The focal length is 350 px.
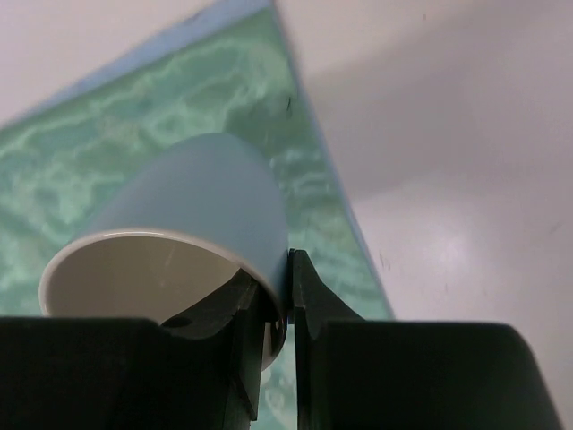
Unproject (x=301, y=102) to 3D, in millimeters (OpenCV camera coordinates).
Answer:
(4, -73, 233)

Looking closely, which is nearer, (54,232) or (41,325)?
(41,325)

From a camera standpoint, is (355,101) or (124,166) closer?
(355,101)

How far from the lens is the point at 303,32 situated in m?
0.222

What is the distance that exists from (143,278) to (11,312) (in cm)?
25.1

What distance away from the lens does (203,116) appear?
9.51 inches

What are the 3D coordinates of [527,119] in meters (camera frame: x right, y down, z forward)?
(0.152, -0.061, 0.227)

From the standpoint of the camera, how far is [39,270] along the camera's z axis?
292 mm

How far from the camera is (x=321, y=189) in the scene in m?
0.251

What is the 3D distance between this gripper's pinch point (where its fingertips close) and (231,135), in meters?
0.104

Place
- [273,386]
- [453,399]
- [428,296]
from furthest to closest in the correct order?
[273,386] → [428,296] → [453,399]

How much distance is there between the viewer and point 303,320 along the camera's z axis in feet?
0.252

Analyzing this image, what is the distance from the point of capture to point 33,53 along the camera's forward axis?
0.784ft

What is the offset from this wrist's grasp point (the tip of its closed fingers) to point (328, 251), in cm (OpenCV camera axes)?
(3.1, 1.0, 11.6)

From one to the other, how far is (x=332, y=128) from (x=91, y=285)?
0.561ft

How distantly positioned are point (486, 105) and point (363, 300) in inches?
6.46

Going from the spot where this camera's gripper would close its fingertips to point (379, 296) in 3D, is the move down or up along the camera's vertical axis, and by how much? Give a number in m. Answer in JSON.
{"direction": "down", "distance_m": 0.046}

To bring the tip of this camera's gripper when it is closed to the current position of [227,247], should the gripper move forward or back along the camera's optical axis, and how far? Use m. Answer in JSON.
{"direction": "back", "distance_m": 0.047}

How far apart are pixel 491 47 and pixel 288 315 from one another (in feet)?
0.683

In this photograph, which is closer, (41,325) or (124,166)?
(41,325)

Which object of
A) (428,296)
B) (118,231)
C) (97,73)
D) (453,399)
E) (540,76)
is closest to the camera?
(453,399)

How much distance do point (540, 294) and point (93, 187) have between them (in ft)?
1.144

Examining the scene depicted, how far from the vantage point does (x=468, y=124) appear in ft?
0.758

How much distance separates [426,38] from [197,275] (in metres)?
0.195

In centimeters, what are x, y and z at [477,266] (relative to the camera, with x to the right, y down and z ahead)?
(13.7, 4.1, 26.2)

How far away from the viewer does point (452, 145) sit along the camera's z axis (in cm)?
23.6

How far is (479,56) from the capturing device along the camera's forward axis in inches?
8.58
